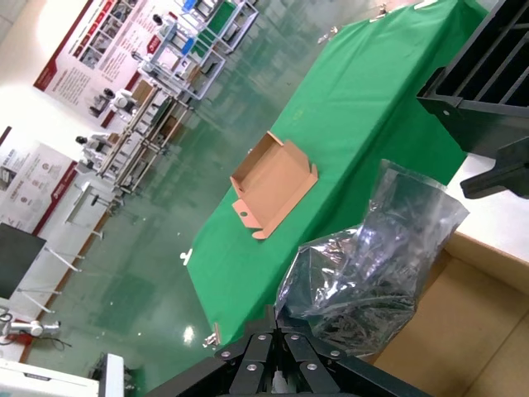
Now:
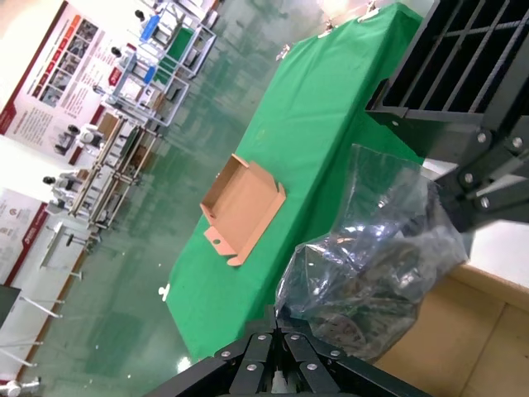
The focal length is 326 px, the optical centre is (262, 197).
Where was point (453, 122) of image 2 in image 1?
[509, 116]
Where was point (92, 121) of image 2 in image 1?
[127, 87]
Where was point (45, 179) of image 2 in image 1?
[78, 139]
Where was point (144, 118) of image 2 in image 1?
[177, 89]
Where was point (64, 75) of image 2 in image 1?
[105, 38]
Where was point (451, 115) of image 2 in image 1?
[508, 108]
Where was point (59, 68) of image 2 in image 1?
[100, 30]
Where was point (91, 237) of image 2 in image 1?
[114, 200]
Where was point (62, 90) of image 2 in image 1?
[101, 53]
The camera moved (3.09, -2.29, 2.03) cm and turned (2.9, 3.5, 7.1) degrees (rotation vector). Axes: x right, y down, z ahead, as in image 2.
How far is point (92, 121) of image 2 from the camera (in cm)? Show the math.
Match in image 1: (127, 87)
Lens distortion: small
Without the rotation = (127, 87) rotated by (-2.9, -3.5, -7.1) degrees = (93, 121)
Shift in x = 93 - 92 = 1 px, too small to triangulate
Depth ≈ 746.7 cm
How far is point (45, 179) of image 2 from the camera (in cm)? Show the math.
Match in image 1: (78, 139)
Lens distortion: small
Without the rotation = (78, 139) rotated by (-2.9, -3.5, -7.1) degrees = (47, 179)
Shift in x = 47 - 45 = 2 px, too small to triangulate
Depth ≈ 649.5 cm
